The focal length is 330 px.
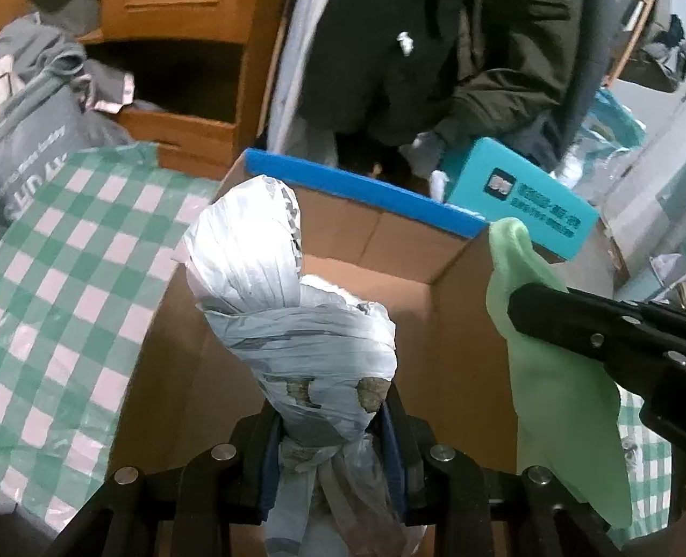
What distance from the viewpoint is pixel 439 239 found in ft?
0.99

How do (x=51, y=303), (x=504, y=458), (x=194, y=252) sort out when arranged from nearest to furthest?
(x=194, y=252) < (x=504, y=458) < (x=51, y=303)

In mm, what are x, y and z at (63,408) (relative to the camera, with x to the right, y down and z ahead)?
(-246, 109, 195)

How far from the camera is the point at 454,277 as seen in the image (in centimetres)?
31.9

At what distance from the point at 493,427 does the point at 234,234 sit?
20.7 centimetres

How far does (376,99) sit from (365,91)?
3.4 centimetres

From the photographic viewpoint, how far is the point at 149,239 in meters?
0.30

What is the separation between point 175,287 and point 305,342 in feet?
0.41

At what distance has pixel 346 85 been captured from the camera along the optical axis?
0.47 metres

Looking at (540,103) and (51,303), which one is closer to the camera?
(51,303)

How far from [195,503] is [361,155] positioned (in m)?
0.90

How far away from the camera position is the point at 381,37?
0.42m

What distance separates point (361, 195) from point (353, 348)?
203 mm

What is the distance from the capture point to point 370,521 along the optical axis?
87mm

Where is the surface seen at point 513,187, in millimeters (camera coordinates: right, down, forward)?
(302, -166, 517)

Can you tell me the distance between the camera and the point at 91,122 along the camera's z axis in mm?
559

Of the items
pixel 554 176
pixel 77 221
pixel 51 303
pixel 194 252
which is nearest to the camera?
pixel 194 252

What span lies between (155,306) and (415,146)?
0.57 m

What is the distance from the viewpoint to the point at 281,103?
58.6 cm

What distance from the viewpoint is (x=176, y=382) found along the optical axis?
0.660ft

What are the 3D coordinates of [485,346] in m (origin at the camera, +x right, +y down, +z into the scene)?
(0.112, 0.052, 0.237)

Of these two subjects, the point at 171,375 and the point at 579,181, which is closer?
the point at 171,375

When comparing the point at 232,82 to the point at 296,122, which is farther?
the point at 232,82
